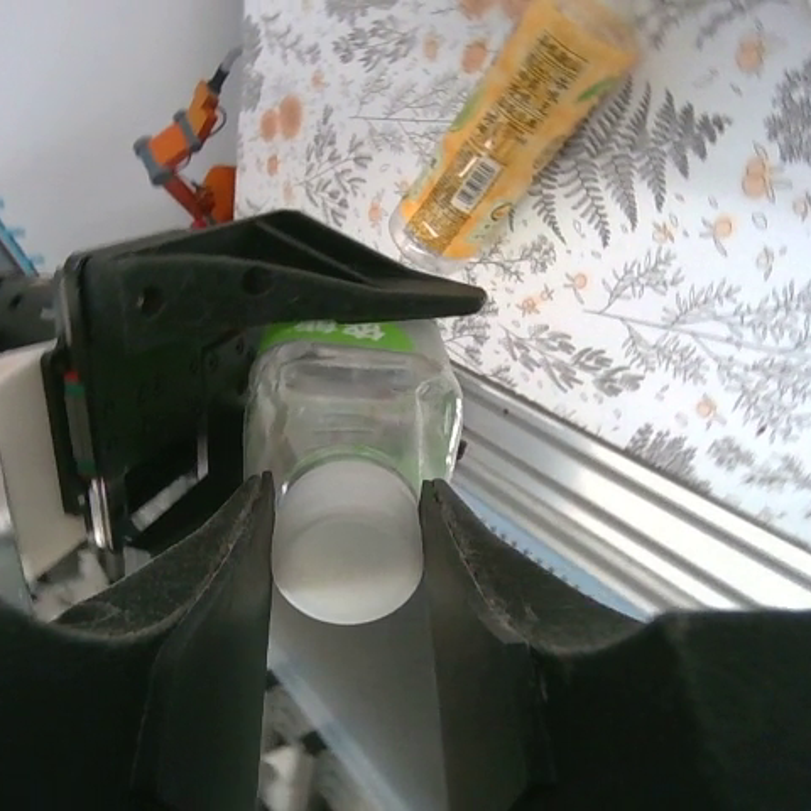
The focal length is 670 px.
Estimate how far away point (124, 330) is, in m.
0.157
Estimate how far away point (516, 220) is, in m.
0.444
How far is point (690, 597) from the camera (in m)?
0.389
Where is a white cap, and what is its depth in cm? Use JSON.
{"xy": [348, 536], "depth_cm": 13.1}
